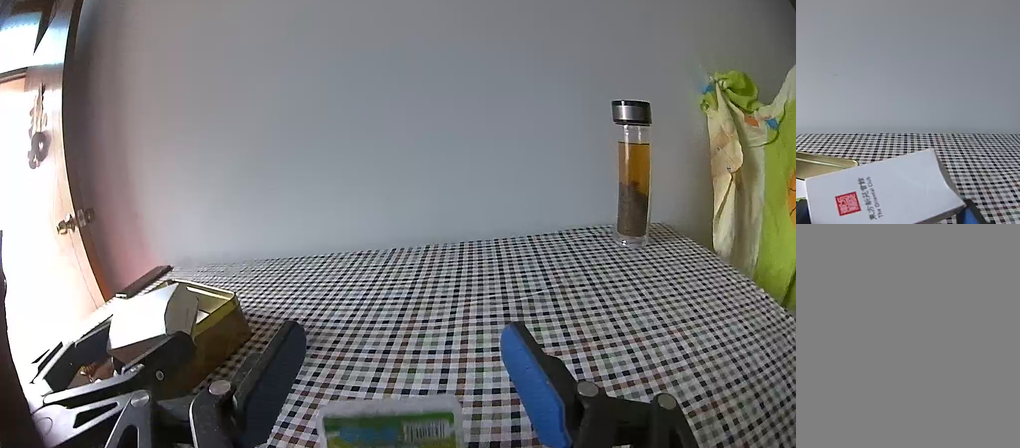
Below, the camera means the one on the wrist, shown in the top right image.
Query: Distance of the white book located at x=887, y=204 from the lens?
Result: 3.7 inches
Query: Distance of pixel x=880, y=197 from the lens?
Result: 3.8 inches
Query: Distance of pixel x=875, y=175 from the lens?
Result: 4.1 inches
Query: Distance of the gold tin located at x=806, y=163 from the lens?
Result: 10.4 inches
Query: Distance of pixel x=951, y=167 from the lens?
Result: 13.6 inches
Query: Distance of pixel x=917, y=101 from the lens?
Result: 19.3 inches
